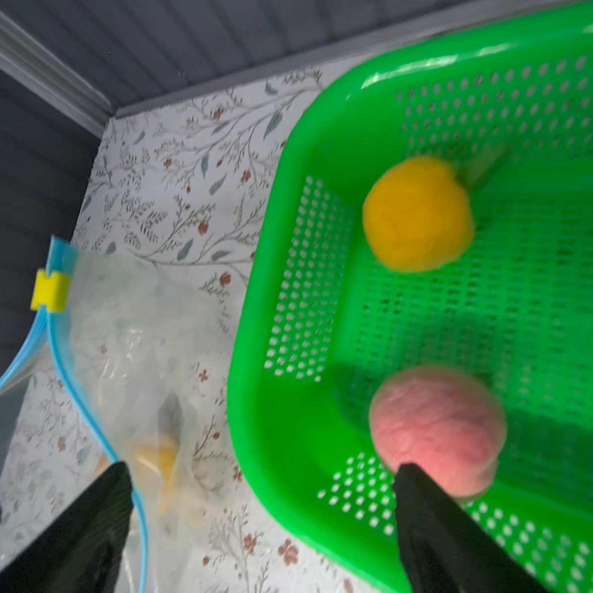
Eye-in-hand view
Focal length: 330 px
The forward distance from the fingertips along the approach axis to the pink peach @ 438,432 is 59 mm.
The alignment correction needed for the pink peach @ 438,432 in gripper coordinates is 86 mm to the right and 47 mm down.
